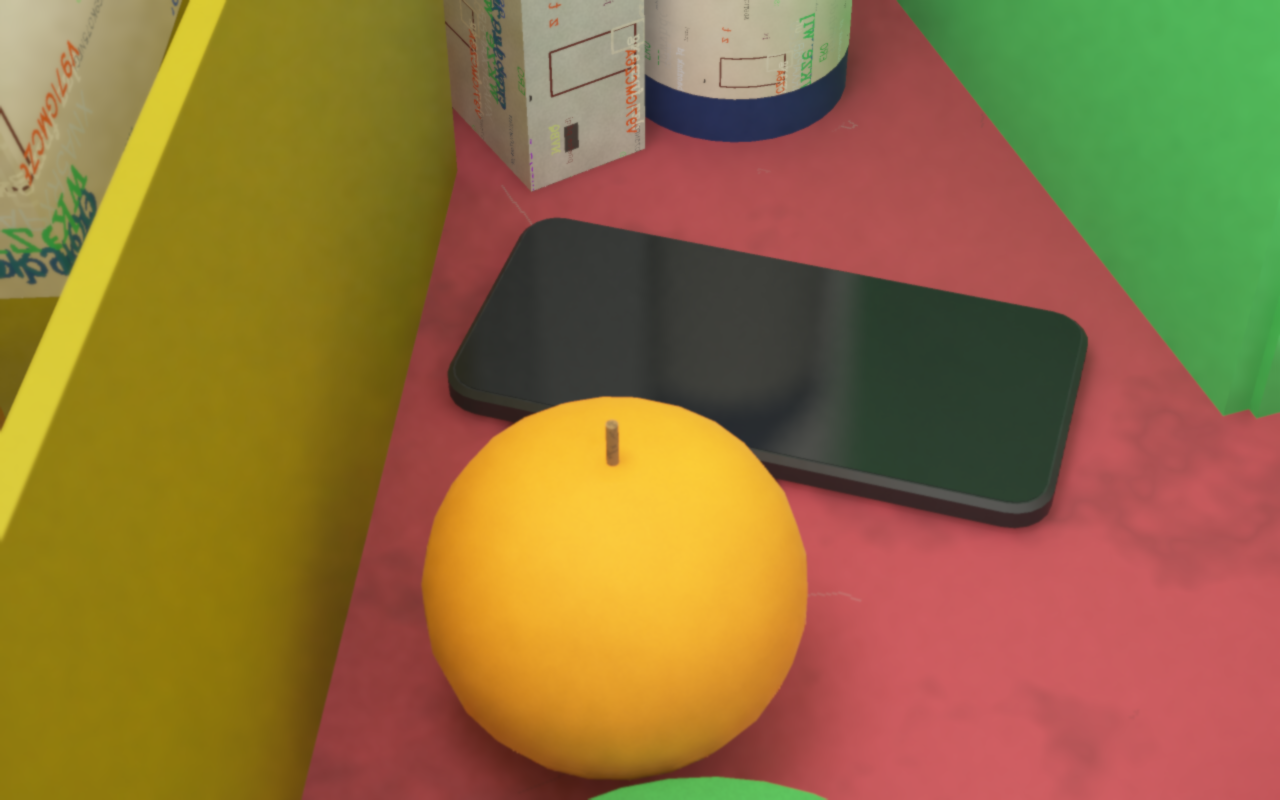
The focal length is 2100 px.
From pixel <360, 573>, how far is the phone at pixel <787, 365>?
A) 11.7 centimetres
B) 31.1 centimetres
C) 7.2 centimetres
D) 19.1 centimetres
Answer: A)
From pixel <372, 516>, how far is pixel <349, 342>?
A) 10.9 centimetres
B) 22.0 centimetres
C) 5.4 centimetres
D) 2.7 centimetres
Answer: C)
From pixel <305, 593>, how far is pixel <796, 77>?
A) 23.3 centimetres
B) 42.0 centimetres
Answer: A)
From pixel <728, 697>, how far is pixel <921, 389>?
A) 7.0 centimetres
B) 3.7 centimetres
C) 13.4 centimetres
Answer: C)
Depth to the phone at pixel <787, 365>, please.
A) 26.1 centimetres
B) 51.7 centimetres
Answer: B)
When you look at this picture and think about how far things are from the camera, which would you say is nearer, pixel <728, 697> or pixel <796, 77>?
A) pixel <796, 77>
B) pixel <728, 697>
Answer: B)
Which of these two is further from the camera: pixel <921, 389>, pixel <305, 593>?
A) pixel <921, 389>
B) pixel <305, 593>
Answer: A)
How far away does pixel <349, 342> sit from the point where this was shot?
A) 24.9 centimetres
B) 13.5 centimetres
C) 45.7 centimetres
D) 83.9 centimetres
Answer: C)
